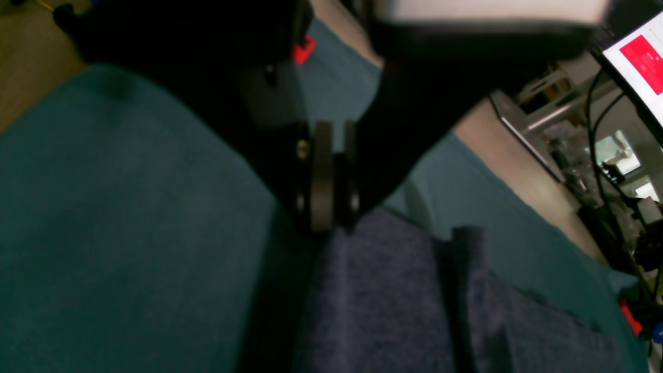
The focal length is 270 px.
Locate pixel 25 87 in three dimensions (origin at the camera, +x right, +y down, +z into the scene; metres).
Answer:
(-0.088, -0.028, 0.076)

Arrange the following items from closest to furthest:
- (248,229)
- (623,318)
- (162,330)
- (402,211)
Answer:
(162,330)
(248,229)
(402,211)
(623,318)

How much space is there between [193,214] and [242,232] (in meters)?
0.016

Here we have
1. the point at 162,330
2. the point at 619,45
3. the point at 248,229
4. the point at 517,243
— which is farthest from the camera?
the point at 619,45

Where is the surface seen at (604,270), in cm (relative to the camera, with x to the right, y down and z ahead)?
(40.2, 12.4, 40.3)

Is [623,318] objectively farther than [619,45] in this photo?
No

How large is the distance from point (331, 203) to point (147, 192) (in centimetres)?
5.5

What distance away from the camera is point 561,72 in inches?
34.75

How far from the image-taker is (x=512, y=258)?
226mm

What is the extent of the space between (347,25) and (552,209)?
1.396ft

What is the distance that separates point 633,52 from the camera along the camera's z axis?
0.500 meters

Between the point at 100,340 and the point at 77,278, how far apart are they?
0.050 ft

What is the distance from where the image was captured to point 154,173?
86 mm

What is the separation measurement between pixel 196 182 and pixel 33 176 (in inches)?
1.47

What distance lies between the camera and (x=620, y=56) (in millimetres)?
518

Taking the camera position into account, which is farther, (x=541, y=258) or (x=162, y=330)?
(x=541, y=258)

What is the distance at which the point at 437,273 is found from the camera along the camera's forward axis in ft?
0.471

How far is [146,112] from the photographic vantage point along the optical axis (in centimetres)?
9.6

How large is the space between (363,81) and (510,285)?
19.2cm

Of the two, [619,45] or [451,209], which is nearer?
[451,209]

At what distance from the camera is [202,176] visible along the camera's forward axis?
0.095 m

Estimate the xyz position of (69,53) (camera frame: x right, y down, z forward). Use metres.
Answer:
(-0.086, -0.044, 0.089)

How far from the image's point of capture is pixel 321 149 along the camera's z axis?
3.77 inches
